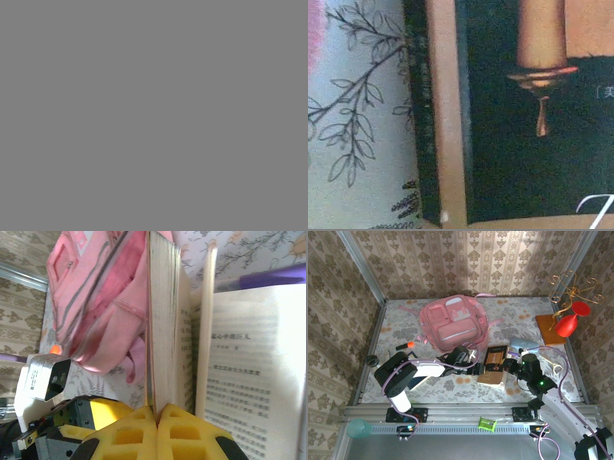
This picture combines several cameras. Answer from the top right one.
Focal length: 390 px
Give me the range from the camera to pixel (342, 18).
108 millimetres
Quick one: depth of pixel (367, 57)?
112 millimetres
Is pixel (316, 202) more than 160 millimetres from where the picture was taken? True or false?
false
